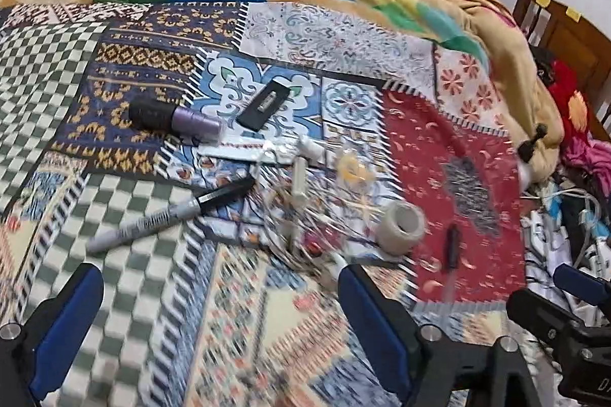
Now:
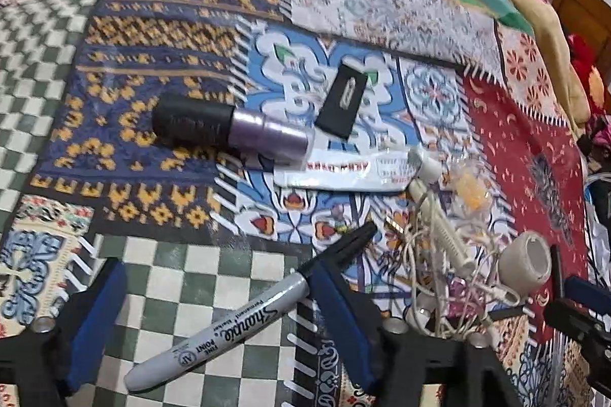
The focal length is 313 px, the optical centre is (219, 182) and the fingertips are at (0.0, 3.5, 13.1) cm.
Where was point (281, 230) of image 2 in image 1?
[194, 178]
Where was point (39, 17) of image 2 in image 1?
[63, 37]
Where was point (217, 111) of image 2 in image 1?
[165, 108]
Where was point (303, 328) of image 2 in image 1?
[194, 233]
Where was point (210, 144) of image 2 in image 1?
[162, 129]
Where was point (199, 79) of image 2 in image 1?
[165, 89]
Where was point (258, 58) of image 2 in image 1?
[208, 76]
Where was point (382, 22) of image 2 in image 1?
[314, 49]
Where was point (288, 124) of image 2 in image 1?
[211, 118]
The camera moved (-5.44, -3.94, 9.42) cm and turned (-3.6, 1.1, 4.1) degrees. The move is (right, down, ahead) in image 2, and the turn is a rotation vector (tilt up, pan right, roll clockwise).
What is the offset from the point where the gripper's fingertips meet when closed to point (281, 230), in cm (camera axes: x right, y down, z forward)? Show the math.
Match in image 1: (194, 178)
Lens distortion: small
With the camera's turn undone = (194, 178) rotated by (3.6, -1.1, -4.1) degrees = (187, 160)
Parallax in x = 187 - 281 = -94 px
Pixels from centre = 187 - 219 = -32 px
Depth = (focal length × move right - pixels from centre × move ahead) / parallax = (313 × (-5.44) - (-32) × 9.42) / (-94) = (-1702.72 - (-301.44)) / (-94) = -1401.28 / (-94) = 14.9 cm
Right of the camera = (x - centre x) × depth / focal length = (281 - 219) × 14.9 / 313 = 3.0 cm
Down from the camera = (y - centre y) × depth / focal length = (230 - 182) × 14.9 / 313 = 2.3 cm
Offset = (right, down, depth) - fingertips = (3.0, 2.3, 14.9) - (0.0, 3.5, 13.1) = (3.0, -1.2, 1.8) cm
Between the fingers? no
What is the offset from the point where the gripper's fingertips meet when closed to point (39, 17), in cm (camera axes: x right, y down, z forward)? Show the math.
Match in image 1: (63, 37)
Lens distortion: too large to triangulate
Estimated depth ≈ 21.0 cm
Right of the camera ≈ -15.7 cm
Down from the camera ≈ -14.4 cm
Offset = (right, down, depth) - fingertips = (-15.7, -14.4, 21.0) - (0.0, 3.5, 13.1) = (-15.7, -17.9, 7.9) cm
Between the fingers? no
